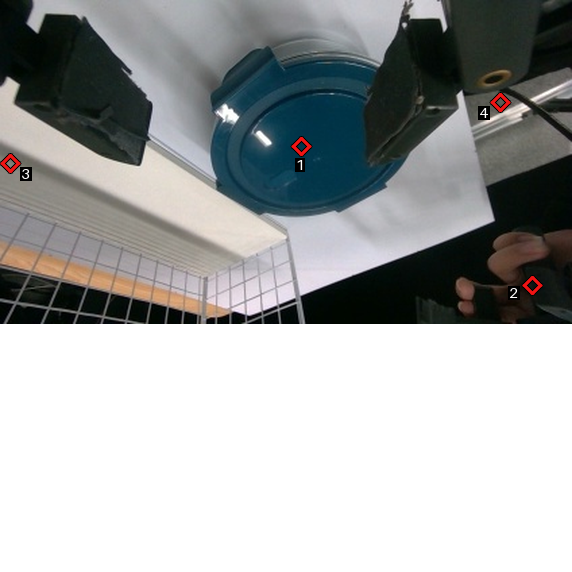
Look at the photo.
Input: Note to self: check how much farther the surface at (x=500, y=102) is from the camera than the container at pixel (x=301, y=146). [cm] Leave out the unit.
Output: 96.6
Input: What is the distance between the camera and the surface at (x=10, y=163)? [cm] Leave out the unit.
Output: 24.4
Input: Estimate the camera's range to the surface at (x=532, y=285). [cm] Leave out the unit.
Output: 16.8
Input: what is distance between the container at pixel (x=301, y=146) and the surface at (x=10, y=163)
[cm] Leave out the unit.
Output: 24.6
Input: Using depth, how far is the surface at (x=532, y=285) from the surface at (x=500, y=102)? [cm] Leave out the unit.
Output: 126.7
